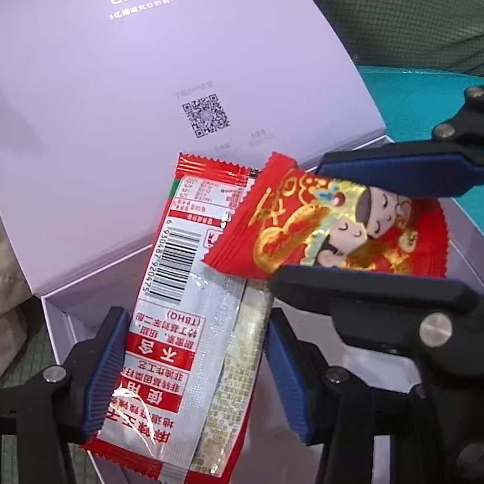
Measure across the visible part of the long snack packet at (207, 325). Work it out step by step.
True size: about 4.9 cm
Endpoints: (136, 302), (262, 343)
Apparent size = sqrt((262 - 136)^2 + (343 - 302)^2) = 133 px
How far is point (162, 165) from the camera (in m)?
0.143
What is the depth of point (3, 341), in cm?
16.5
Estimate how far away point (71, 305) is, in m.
0.149
